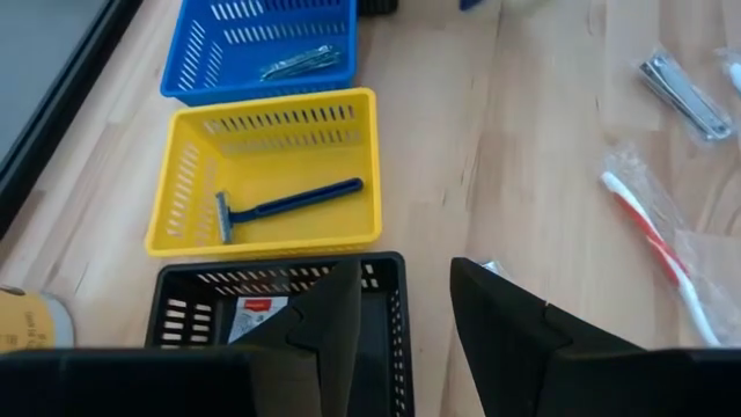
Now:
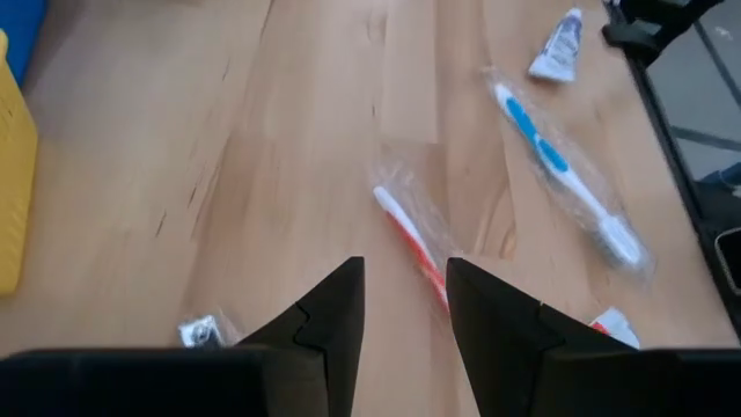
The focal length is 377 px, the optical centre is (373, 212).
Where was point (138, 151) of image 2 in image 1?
[422, 147]
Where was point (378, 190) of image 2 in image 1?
[605, 175]
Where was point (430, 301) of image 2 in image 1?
[656, 265]
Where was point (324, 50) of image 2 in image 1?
[549, 51]
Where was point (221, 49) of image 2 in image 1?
[467, 62]
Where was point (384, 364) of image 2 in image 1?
[615, 309]
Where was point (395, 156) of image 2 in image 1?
[619, 144]
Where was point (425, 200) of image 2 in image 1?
[649, 182]
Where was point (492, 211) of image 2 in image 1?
[720, 192]
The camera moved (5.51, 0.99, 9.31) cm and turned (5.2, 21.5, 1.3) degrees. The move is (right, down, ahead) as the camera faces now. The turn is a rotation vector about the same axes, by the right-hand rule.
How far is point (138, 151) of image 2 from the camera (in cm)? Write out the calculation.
In image 1: (422, 147)
Lens distortion: small
Corrected for the turn = (422, 147) rotated by (-5.2, -21.5, -1.3) degrees = (277, 182)
Shift in x = 277 - 138 = 139 px
Pixels from centre = 277 - 373 = -96 px
Depth = (focal length * move right - pixels from centre * move ahead) / shift = (377 * 5.51 - (-96) * 9.31) / 139 = (2077.27 - (-893.76)) / 139 = 2971.03 / 139 = 21.4 cm
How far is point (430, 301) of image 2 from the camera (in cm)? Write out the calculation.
In image 1: (656, 265)
Lens distortion: small
Corrected for the turn = (656, 265) rotated by (-5.2, -21.5, -1.3) degrees = (480, 284)
Shift in x = 480 - 430 = 50 px
Pixels from centre = 480 - 373 = 107 px
Depth = (focal length * move right - pixels from centre * move ahead) / shift = (377 * 5.51 - 107 * 9.31) / 50 = (2077.27 - 996.17) / 50 = 1081.1 / 50 = 21.6 cm
